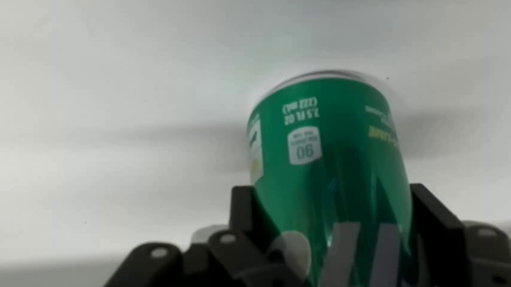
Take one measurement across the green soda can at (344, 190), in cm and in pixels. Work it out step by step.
True size ≈ 4.9 cm
Endpoints: (261, 211), (406, 176)
Size in pixels = sqrt((406 - 261)^2 + (211 - 176)^2) = 149 px
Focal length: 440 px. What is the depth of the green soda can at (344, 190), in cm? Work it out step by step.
Depth = focal length * true size / size in pixels = 440 * 4.9 / 149 = 14.5 cm
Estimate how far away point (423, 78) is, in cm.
17.4
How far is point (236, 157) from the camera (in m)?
0.209
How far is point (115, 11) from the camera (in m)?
0.134
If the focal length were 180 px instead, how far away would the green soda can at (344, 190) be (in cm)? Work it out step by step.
Depth = focal length * true size / size in pixels = 180 * 4.9 / 149 = 5.9 cm
